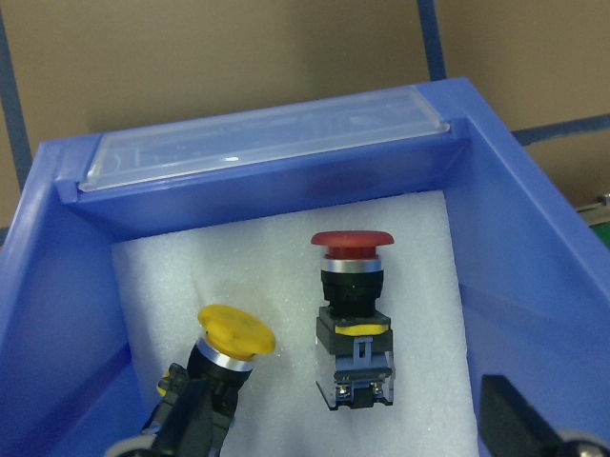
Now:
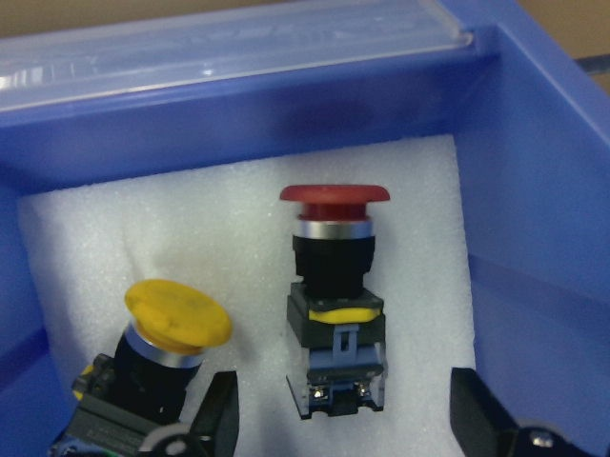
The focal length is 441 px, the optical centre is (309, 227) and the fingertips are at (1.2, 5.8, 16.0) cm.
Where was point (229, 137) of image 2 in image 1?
[271, 199]
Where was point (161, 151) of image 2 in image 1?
[220, 206]
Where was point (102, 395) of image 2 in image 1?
[179, 392]
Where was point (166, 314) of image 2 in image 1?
[230, 329]
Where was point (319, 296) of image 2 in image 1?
[342, 316]
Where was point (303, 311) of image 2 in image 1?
[330, 327]
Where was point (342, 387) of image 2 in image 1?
[361, 386]
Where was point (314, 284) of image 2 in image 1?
[337, 306]
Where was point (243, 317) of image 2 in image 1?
[282, 334]
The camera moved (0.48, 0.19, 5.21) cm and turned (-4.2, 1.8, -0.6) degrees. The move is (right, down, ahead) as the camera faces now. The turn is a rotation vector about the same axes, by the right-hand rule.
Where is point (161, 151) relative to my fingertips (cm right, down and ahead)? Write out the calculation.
Match in image 1: (220, 206)
Lens distortion: small
Corrected for the turn = (220, 206) rotated by (4.2, -1.8, 0.6) degrees = (205, 172)
Disparity in x = 205 - 161 = 44 px
Pixels from centre = 205 - 309 = -104 px
Depth = (focal length × move right - pixels from centre × move ahead) / disparity = (441 × 0.48 - (-104) × 5.21) / 44 = (211.68 - (-541.84)) / 44 = 753.52 / 44 = 17.1 cm
Right of the camera = (x - centre x) × depth / focal length = (161 - 309) × 17.1 / 441 = -5.7 cm
Down from the camera = (y - centre y) × depth / focal length = (151 - 227) × 17.1 / 441 = -2.9 cm
Offset = (right, down, depth) - fingertips = (-5.7, -2.9, 17.1) - (1.2, 5.8, 16.0) = (-6.9, -8.7, 1.1) cm
If I closed now, would that point be between the fingertips? no
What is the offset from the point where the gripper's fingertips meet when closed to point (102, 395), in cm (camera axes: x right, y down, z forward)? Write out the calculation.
Match in image 1: (179, 392)
Lens distortion: small
Corrected for the turn = (179, 392) rotated by (4.2, -1.8, 0.6) degrees = (166, 356)
Disparity in x = 166 - 102 = 64 px
Pixels from centre = 166 - 309 = -143 px
Depth = (focal length × move right - pixels from centre × move ahead) / disparity = (441 × 0.48 - (-143) × 5.21) / 64 = (211.68 - (-745.03)) / 64 = 956.71 / 64 = 14.9 cm
Right of the camera = (x - centre x) × depth / focal length = (102 - 309) × 14.9 / 441 = -7.0 cm
Down from the camera = (y - centre y) × depth / focal length = (395 - 227) × 14.9 / 441 = 5.7 cm
Offset = (right, down, depth) - fingertips = (-7.0, 5.7, 14.9) - (1.2, 5.8, 16.0) = (-8.2, -0.1, -1.1) cm
If I closed now, would that point be between the fingertips? no
